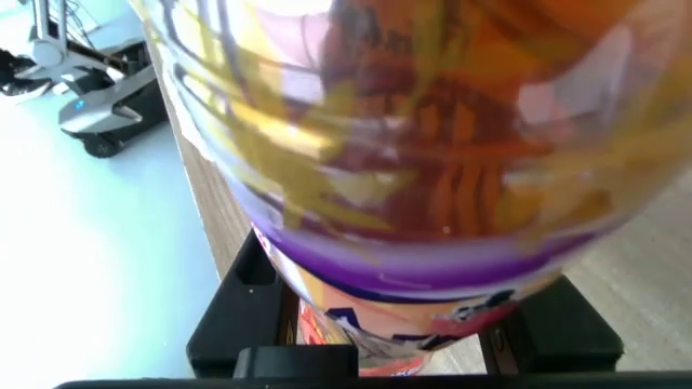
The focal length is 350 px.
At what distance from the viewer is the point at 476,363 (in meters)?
0.23

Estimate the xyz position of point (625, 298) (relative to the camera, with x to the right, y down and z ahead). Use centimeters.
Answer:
(19.1, 7.1, 24.0)

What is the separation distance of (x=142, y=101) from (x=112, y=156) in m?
0.31

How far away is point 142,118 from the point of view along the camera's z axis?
1.52 m

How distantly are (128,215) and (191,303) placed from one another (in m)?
0.51

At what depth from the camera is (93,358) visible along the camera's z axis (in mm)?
1073

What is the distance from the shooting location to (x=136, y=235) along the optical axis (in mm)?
1323

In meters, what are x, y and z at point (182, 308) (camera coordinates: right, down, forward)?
(-0.533, 0.371, 1.146)

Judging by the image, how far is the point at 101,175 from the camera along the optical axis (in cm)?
154.8

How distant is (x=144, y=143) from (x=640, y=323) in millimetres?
1819

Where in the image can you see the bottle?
(434, 162)

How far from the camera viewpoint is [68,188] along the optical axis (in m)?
1.52

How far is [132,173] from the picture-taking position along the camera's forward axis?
152.5 cm

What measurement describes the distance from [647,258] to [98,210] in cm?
169.9

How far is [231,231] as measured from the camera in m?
0.34
